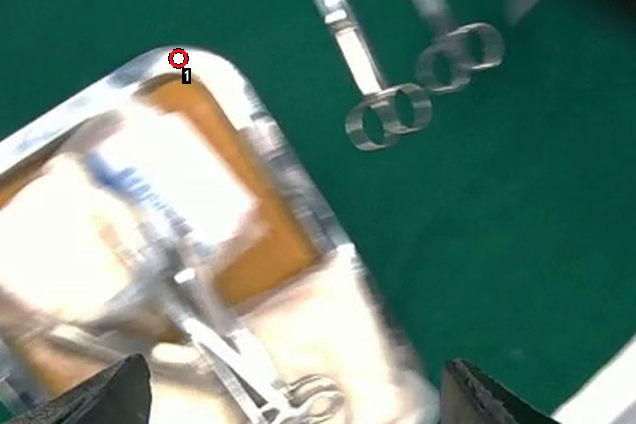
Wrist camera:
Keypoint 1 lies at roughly 346mm from the camera.
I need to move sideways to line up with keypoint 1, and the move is 71mm to the left.
